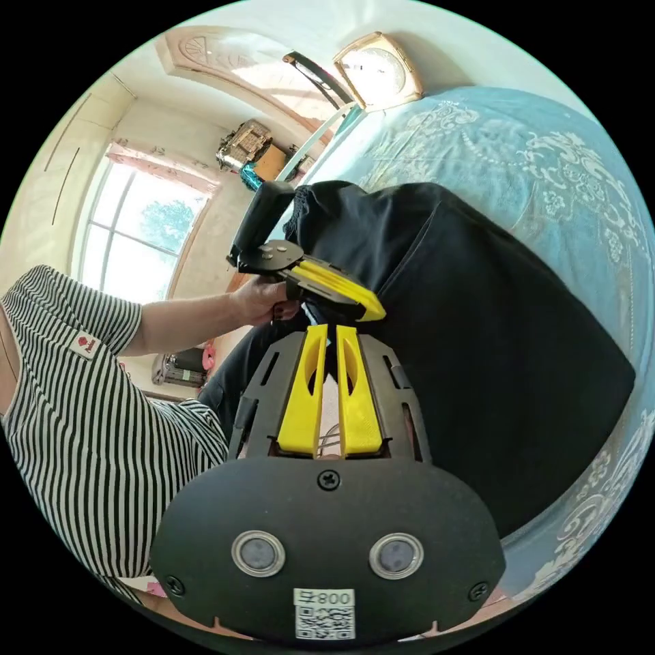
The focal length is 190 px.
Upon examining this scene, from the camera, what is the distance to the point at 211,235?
8.723 ft

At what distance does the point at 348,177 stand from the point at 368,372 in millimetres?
658

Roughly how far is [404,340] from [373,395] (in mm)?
187

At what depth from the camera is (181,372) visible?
10.755 feet

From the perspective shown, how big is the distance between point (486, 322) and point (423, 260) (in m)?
0.120

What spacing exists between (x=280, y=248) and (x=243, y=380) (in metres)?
0.298

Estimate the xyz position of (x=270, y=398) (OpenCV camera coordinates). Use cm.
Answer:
(-2.2, 2.6, 7.4)

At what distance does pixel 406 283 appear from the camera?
25.0 cm

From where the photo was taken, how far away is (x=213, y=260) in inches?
115.11

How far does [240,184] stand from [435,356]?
138.88 inches

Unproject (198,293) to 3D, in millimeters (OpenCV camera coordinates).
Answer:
(-2349, -769, 3083)

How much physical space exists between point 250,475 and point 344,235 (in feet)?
1.427

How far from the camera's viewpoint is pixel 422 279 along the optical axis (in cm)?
23.4

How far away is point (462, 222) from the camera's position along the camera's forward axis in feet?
0.658

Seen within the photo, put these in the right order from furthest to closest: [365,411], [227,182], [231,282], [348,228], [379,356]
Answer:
[231,282]
[227,182]
[348,228]
[379,356]
[365,411]

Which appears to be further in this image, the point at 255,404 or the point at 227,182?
the point at 227,182

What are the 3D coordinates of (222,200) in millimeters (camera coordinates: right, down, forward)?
(-1640, -2147, 2378)

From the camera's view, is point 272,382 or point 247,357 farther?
point 247,357

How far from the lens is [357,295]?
208 mm

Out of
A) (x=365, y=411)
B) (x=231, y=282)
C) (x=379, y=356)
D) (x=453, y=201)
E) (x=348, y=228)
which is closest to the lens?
(x=365, y=411)

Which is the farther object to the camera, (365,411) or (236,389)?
(236,389)

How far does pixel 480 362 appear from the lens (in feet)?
0.550

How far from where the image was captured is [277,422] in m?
0.065
